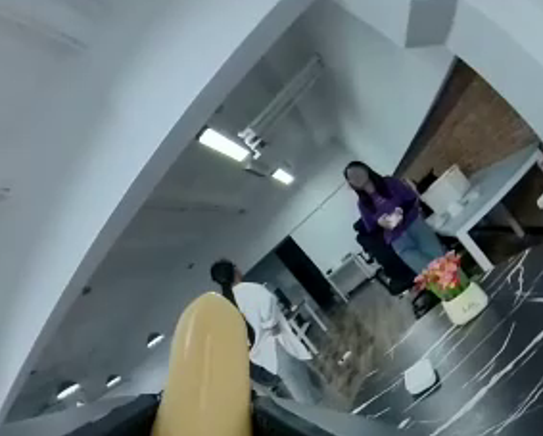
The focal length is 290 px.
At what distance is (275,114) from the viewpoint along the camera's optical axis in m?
3.481

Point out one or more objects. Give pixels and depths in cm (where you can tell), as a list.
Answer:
- soap (202, 413)
- dish (423, 377): 62.7 cm

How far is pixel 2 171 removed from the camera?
6.140 feet

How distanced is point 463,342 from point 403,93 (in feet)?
7.406

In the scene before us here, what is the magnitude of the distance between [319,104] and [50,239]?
453.5 cm

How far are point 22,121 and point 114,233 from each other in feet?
4.204

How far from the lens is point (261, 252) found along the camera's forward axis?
6873 mm

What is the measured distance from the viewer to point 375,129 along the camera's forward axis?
3.870 m

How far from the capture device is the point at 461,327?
0.744 metres

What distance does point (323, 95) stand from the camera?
4.445 m

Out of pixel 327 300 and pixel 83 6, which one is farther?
pixel 327 300

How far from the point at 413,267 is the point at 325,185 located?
454.1 cm

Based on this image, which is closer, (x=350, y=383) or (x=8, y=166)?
(x=8, y=166)

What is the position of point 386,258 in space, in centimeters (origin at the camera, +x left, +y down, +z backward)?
(-114.7, 37.8, -285.1)

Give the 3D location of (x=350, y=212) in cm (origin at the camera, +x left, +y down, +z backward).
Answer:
(-174.6, -14.2, -652.9)

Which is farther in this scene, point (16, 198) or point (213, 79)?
point (16, 198)

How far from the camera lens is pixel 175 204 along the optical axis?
442.0cm

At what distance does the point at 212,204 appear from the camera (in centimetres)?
533.0
